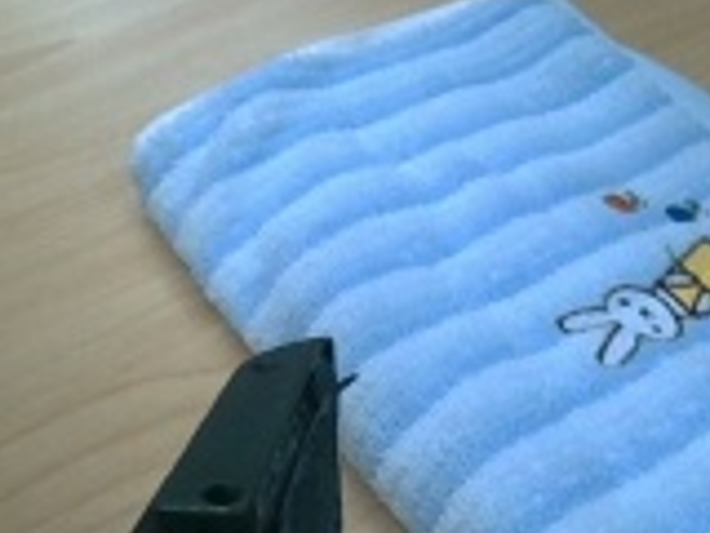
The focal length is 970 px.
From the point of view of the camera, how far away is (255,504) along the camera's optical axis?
0.230ft

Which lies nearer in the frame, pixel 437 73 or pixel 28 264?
pixel 28 264

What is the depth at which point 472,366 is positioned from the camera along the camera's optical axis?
20.5 cm

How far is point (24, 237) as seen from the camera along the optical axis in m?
0.272

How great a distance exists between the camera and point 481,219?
0.798 ft

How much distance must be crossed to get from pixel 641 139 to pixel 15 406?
17.9 cm

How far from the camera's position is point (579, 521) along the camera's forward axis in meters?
0.175

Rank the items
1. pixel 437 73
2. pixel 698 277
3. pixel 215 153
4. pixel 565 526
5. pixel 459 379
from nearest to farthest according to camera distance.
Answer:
pixel 565 526
pixel 459 379
pixel 698 277
pixel 215 153
pixel 437 73

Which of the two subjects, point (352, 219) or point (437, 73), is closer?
point (352, 219)

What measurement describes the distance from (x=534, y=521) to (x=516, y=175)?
4.30 inches

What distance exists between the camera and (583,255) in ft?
0.772

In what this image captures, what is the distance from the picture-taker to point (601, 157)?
0.266 metres

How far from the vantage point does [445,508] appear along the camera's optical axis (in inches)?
7.23

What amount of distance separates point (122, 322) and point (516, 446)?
0.362 ft

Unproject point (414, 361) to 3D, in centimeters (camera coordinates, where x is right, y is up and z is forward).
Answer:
(1.3, -2.1, 20.6)

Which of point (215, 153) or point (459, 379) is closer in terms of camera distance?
point (459, 379)

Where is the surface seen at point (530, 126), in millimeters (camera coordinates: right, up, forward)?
(50, 39, 275)

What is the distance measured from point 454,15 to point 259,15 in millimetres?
81

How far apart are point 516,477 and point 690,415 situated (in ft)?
0.145

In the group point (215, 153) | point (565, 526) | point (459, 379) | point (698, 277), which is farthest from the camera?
point (215, 153)

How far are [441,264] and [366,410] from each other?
0.154ft

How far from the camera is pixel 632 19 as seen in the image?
13.51 inches

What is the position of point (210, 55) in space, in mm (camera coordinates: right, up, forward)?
(-47, 69, 335)
